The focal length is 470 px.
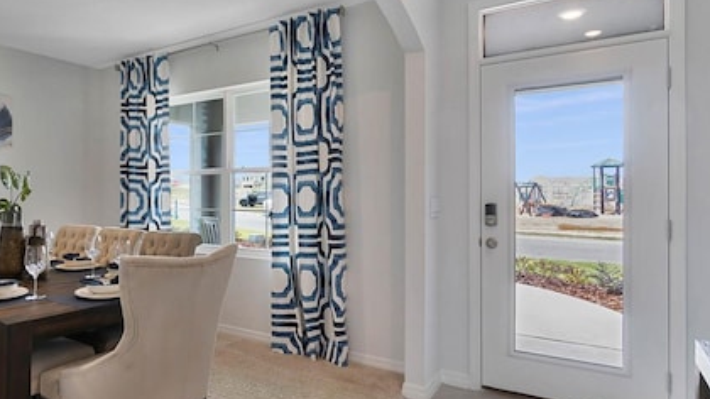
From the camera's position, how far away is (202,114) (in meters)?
4.06

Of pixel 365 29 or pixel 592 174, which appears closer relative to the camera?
pixel 592 174

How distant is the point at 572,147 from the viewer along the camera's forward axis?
275 cm

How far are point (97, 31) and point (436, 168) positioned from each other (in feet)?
9.35

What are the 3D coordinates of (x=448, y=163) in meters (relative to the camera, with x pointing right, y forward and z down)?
(0.55, 2.99, -0.22)

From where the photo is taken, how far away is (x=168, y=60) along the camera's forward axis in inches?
159

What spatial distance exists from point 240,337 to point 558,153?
264 cm

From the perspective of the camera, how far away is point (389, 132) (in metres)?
3.22

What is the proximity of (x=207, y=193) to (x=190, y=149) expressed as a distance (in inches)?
18.1

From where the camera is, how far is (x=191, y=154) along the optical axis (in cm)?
414

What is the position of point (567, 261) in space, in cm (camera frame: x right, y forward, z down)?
(113, 279, 34)

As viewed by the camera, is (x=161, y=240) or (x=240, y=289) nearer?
(x=161, y=240)

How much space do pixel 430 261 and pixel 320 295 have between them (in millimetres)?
862

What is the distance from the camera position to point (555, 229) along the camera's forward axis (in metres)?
2.80

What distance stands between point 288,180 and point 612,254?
1.99 metres

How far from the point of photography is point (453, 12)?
2.99 meters

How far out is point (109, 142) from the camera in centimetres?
446

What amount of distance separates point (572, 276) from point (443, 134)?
3.46 feet

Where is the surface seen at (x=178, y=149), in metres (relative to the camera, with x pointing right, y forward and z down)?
(-1.66, 4.20, -0.47)

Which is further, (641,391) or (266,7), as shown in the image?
(266,7)

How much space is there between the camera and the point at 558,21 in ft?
9.19
